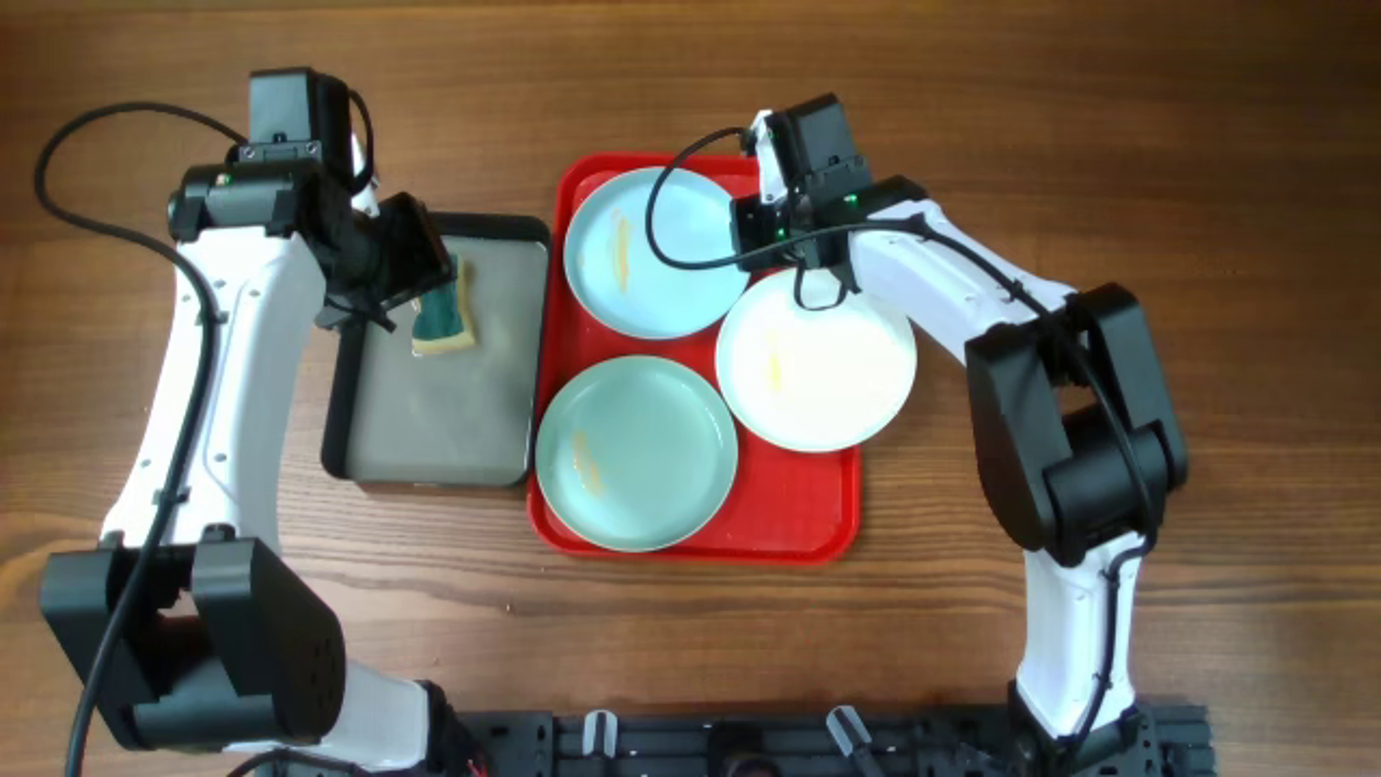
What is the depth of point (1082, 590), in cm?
57.1
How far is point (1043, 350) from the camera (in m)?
0.543
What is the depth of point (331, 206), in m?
0.552
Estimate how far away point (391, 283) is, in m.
0.701
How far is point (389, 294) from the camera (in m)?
0.708
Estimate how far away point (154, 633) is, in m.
0.458
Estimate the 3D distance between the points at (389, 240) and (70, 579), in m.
0.337
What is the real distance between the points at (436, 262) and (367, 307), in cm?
6.0
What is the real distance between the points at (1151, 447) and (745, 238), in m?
0.419
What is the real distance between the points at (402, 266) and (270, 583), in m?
0.336
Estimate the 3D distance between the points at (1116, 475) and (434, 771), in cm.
48.9
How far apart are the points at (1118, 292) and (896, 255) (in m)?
0.151
